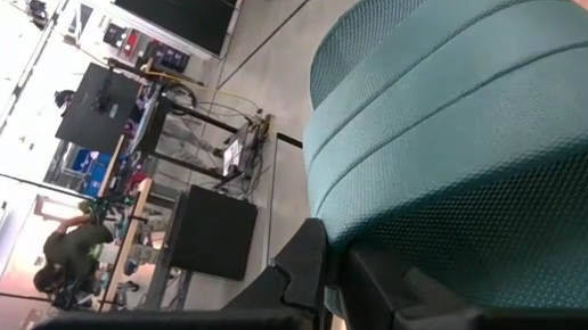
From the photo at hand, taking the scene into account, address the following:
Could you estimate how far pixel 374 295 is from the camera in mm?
65

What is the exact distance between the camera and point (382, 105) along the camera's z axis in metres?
0.111

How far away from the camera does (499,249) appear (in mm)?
134

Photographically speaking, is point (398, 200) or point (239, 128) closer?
point (398, 200)

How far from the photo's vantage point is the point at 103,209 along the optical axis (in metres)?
3.060

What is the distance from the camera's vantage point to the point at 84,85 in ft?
9.407

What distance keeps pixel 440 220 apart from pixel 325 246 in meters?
0.070

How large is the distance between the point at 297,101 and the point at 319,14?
2.884ft

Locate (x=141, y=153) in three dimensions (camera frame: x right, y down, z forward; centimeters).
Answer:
(-124.8, -9.7, 302.9)

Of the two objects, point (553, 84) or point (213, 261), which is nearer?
point (553, 84)

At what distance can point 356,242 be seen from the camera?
0.285ft

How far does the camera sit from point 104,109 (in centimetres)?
289.9

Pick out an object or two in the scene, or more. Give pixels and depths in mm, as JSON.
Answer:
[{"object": "person", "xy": [71, 252], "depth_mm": 2812}]

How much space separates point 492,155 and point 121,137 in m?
3.178

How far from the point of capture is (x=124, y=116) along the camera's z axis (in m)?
2.963

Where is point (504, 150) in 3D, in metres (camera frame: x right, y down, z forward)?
(0.045, -0.003, 0.078)

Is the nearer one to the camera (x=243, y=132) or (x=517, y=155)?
(x=517, y=155)

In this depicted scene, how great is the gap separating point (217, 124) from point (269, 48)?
1.179m
